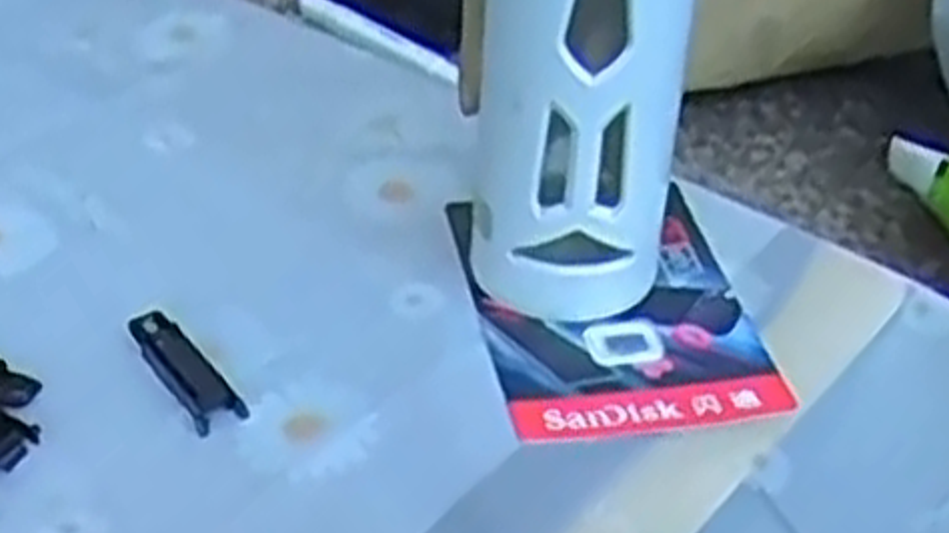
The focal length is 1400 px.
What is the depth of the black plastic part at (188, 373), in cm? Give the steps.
Endpoints: (130, 320), (209, 430)
Actual span ≈ 4.9 cm
Apparent span = √((209 - 130)² + (430 - 320)²) = 135 px
Depth = focal length × actual span / apparent span = 1400 × 4.9 / 135 = 50.8 cm
